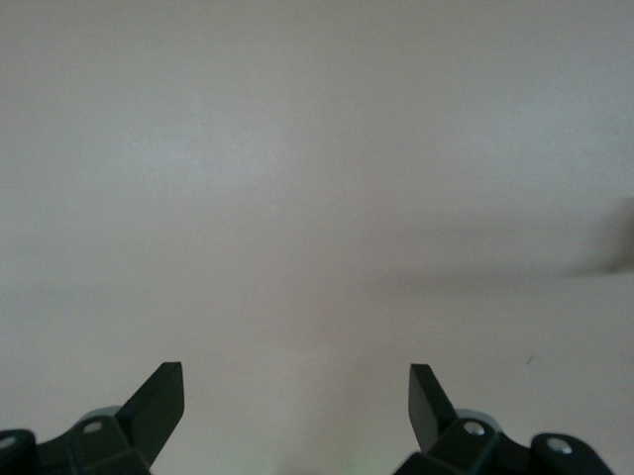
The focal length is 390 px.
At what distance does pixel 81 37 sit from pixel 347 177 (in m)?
0.464

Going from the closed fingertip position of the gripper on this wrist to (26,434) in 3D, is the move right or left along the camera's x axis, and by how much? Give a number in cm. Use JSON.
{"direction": "left", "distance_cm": 7.1}

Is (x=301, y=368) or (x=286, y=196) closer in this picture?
(x=286, y=196)

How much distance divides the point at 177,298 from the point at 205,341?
0.089 meters

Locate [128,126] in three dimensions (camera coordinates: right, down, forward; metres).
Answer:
(-0.304, -0.184, 0.605)

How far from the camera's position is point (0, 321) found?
664 mm

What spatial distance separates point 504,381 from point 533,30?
1.835 feet

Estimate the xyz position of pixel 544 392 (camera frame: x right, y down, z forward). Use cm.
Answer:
(38.3, 25.8, 65.0)

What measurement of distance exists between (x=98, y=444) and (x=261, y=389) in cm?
60.4

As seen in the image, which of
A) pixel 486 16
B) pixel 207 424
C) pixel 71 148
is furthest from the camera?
pixel 207 424

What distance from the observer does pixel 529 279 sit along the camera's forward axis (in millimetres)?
622

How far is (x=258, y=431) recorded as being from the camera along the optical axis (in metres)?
0.681

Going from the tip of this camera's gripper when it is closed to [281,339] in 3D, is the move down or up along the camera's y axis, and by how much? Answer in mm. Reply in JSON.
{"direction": "down", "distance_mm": 105}

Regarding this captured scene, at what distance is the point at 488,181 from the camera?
60.0 centimetres

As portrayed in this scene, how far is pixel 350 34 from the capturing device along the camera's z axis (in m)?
0.574

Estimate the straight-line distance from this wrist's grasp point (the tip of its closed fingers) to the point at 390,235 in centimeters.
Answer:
47.6

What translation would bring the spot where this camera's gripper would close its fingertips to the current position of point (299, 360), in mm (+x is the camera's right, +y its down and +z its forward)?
(-25, 142, 492)

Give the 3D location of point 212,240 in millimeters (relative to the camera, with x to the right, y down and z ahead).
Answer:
(-176, -1, 629)

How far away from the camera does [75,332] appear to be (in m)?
0.663

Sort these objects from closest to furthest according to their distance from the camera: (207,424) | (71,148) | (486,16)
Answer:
(486,16)
(71,148)
(207,424)

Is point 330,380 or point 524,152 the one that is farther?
point 330,380

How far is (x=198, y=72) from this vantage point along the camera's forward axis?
0.589 m

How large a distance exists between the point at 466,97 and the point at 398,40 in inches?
5.27

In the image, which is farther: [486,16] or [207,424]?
[207,424]

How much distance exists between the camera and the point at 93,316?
0.657 meters

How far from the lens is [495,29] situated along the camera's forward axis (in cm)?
56.6

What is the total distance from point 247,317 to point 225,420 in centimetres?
19.8
